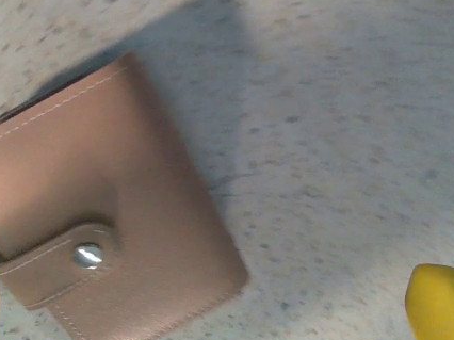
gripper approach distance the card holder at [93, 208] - 4.8 centimeters
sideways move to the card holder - left 3.7 centimeters
